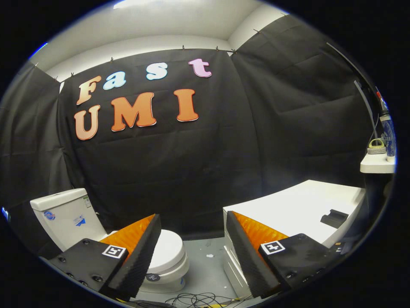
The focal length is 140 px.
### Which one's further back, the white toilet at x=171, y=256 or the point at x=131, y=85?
The point at x=131, y=85.

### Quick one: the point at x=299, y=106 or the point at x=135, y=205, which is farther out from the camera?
The point at x=135, y=205.

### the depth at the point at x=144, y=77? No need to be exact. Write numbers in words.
One hundred five centimetres.

